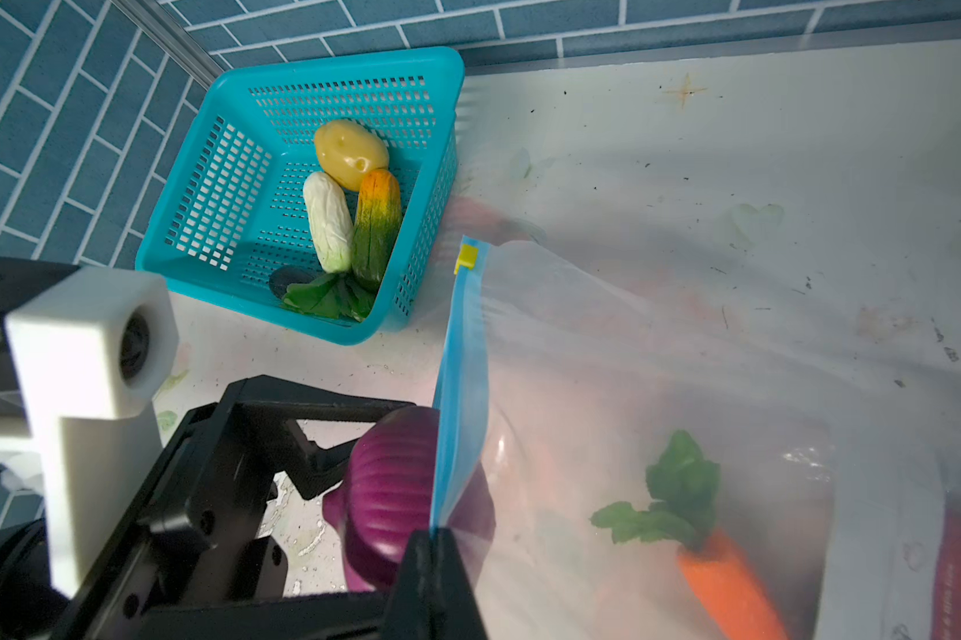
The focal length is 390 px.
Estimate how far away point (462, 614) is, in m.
0.07
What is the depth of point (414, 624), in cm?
6.7
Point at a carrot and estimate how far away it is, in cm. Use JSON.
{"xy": [726, 580], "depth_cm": 21.8}
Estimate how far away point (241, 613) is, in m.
0.10
